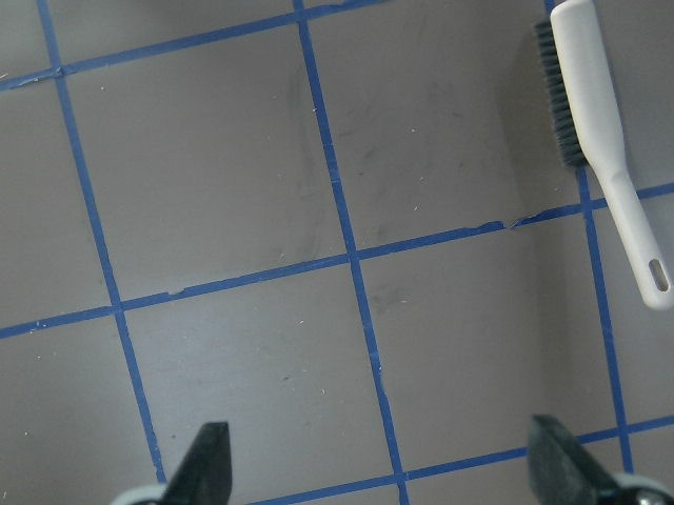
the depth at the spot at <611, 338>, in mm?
497 mm

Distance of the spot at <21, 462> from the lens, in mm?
512 mm

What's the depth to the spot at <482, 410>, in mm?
505 mm

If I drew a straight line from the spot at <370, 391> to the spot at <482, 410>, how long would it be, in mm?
118 mm

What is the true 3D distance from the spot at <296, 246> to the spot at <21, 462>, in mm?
371 mm

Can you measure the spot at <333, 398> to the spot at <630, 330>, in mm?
311 mm

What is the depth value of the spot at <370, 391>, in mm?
503 mm

